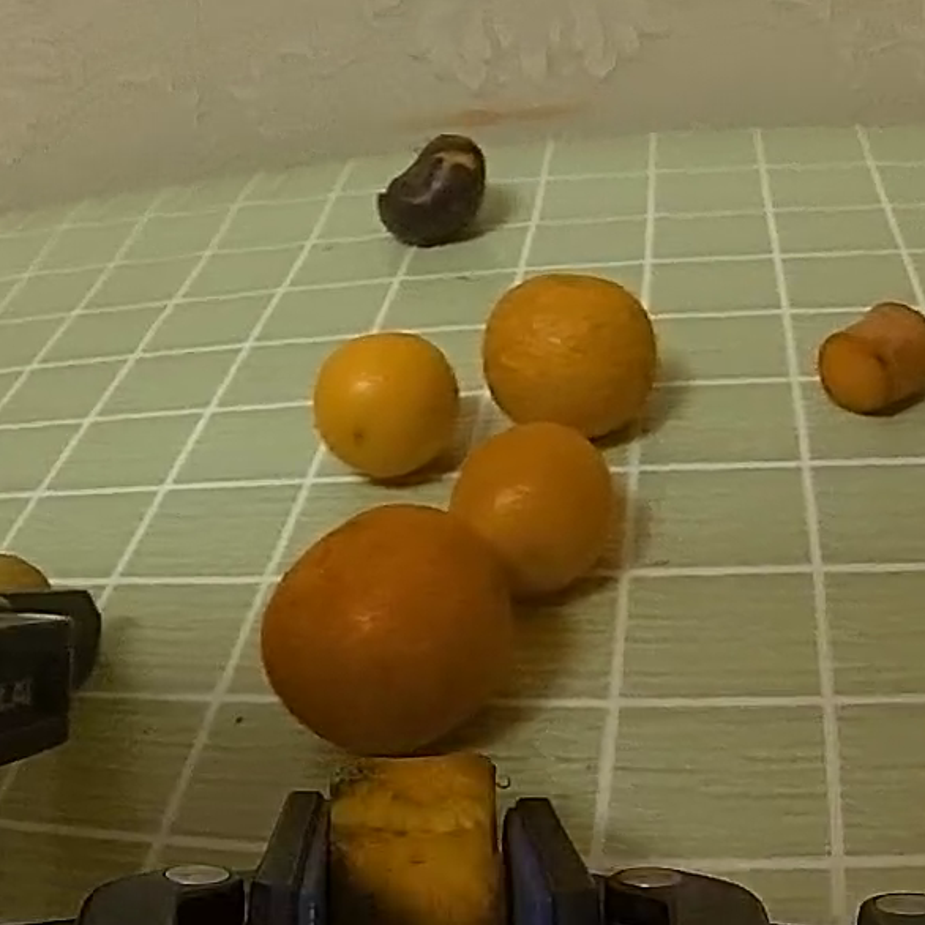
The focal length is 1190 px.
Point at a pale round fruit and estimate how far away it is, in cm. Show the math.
Pixel: (382, 401)
Edges: (385, 332), (385, 480)
Span in pixels = 480 − 332 = 148 px
Real span ≈ 3.3 cm
Distance from the camera = focal length × real span ÷ span in pixels = 1190 × 3.3 ÷ 148 = 26.5 cm
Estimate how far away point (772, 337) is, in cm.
29.4
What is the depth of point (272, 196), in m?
0.429
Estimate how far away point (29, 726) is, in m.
0.153
